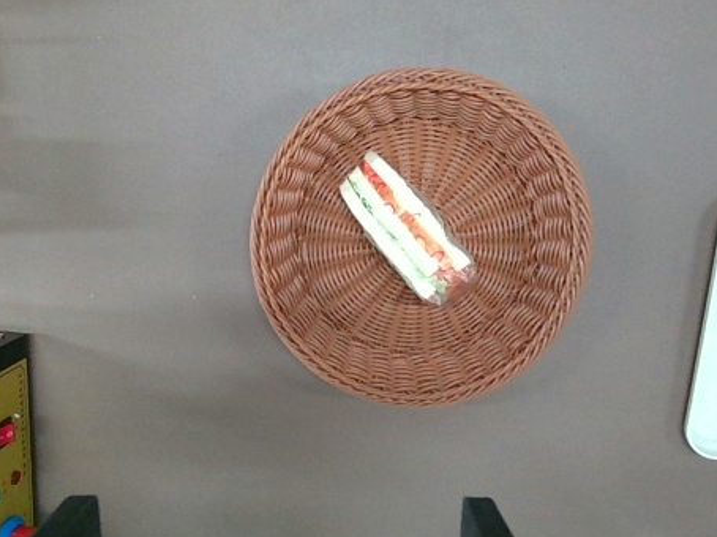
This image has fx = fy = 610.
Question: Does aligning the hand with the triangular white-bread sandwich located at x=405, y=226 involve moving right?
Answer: yes

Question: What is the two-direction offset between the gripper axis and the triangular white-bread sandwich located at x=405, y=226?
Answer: The in-plane displacement from the gripper axis to the triangular white-bread sandwich located at x=405, y=226 amounts to 7.3 centimetres right and 6.3 centimetres up.

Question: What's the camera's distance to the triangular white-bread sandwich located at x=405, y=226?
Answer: The picture puts the triangular white-bread sandwich located at x=405, y=226 at a depth of 48.8 centimetres.

